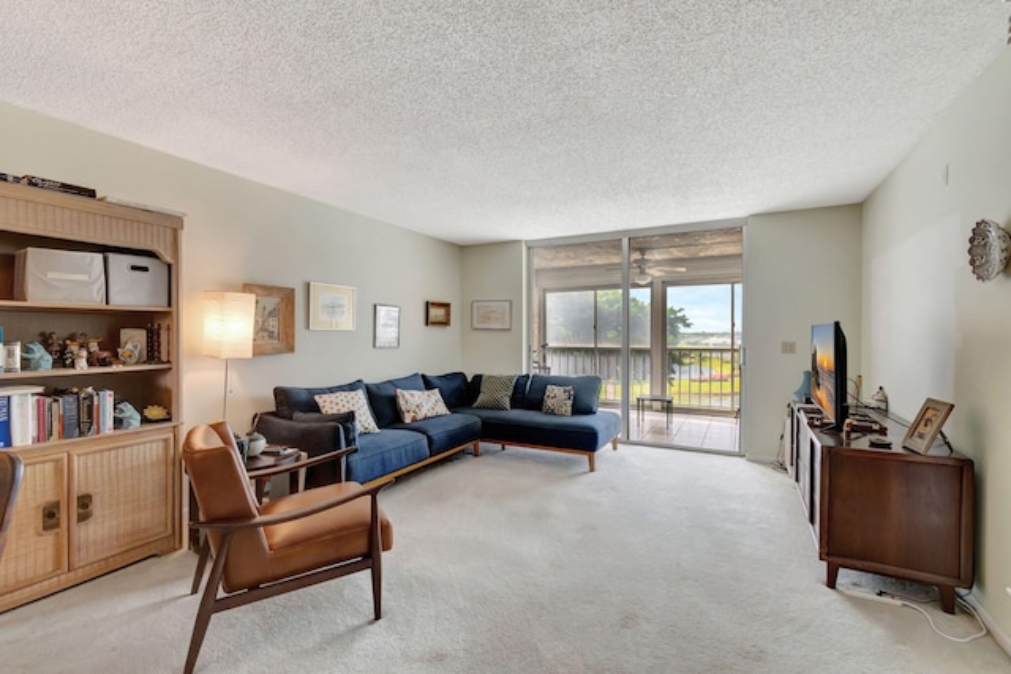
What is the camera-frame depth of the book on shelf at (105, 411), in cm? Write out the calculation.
Opposite edges: (104, 389), (106, 433)
True size across the line of sight: about 22.9 cm
Size in the image = sqrt((106 - 104)^2 + (433 - 389)^2) = 44 px
Focal length: about 470 px
Depth = focal length * true size / size in the image = 470 * 22.9 / 44 = 244.6 cm
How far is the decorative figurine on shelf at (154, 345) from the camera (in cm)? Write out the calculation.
Opposite edges: (154, 323), (154, 363)
True size across the line of sight: about 23.4 cm
Size in the image = 363 - 323 = 40 px
Depth = focal length * true size / size in the image = 470 * 23.4 / 40 = 274.9 cm
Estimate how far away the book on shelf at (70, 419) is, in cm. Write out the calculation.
Opposite edges: (69, 393), (72, 438)
True size across the line of sight: about 22.2 cm
Size in the image = sqrt((72 - 69)^2 + (438 - 393)^2) = 45 px
Depth = focal length * true size / size in the image = 470 * 22.2 / 45 = 231.9 cm
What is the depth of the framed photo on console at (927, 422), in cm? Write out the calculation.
Opposite edges: (941, 400), (911, 452)
True size across the line of sight: about 28.4 cm
Size in the image = sqrt((941 - 911)^2 + (452 - 400)^2) = 60 px
Depth = focal length * true size / size in the image = 470 * 28.4 / 60 = 222.5 cm
